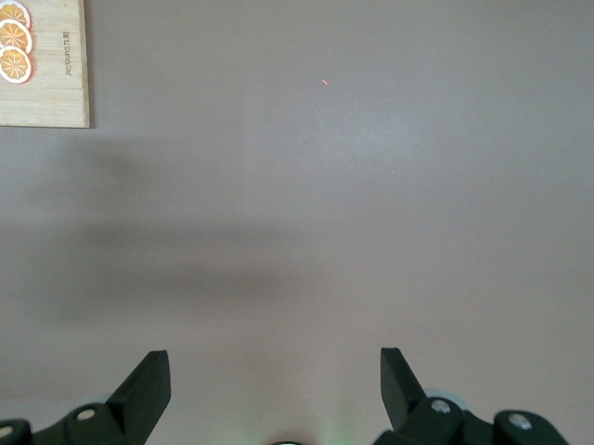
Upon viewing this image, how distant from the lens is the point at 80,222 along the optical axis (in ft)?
2.150

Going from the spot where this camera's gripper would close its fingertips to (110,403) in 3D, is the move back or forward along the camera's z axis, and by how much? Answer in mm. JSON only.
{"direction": "back", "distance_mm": 43}

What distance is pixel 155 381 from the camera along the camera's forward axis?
13.5cm

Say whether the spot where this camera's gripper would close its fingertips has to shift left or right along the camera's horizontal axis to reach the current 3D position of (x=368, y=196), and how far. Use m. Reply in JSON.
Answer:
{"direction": "right", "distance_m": 0.135}

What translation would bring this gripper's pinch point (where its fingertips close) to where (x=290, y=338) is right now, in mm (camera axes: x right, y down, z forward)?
(-7, 159, 518)

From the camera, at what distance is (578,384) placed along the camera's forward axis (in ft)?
2.247

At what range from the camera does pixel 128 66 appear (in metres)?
0.616

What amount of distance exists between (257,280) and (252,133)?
0.870 ft

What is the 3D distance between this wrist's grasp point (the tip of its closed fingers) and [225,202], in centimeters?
50.7

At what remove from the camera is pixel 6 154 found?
0.638 m

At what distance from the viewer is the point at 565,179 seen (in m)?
0.631

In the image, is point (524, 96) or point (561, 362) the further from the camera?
point (561, 362)

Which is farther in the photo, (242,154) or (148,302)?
(148,302)

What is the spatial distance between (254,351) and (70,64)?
0.606 metres

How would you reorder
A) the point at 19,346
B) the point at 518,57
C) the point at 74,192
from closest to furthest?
the point at 518,57 < the point at 74,192 < the point at 19,346

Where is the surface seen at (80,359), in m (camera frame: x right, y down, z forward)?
(-0.427, 0.264, 0.693)

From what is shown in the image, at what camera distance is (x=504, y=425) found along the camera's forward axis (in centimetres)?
9.9

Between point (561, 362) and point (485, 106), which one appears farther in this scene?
point (561, 362)

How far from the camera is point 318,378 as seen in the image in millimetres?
692

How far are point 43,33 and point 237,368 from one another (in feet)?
2.233

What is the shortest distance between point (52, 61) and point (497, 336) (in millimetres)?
936

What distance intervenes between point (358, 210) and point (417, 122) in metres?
0.183

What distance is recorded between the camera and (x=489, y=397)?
69.1 centimetres

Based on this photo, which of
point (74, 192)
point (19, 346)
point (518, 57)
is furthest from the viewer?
point (19, 346)

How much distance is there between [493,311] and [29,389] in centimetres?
91.2

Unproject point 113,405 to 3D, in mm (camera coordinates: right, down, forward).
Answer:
(-60, 59, 115)

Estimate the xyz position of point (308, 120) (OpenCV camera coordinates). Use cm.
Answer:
(1.6, -17.9, 62.4)
